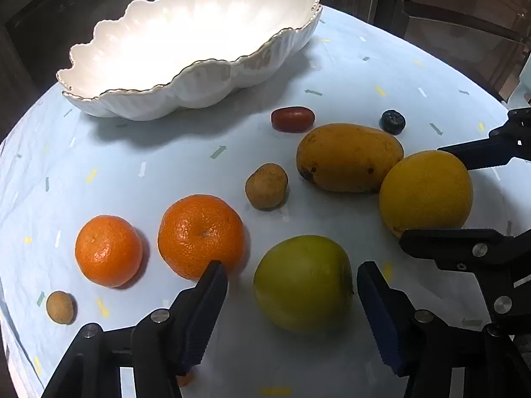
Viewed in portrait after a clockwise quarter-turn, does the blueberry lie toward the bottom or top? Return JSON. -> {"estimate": "bottom"}
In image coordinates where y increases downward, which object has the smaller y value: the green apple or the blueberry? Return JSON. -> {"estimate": "the blueberry"}
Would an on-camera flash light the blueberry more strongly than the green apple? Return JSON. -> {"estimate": "no"}
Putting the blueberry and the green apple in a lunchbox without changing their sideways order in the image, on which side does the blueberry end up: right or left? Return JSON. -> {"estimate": "right"}
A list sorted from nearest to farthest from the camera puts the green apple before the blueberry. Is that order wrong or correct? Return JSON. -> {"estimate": "correct"}
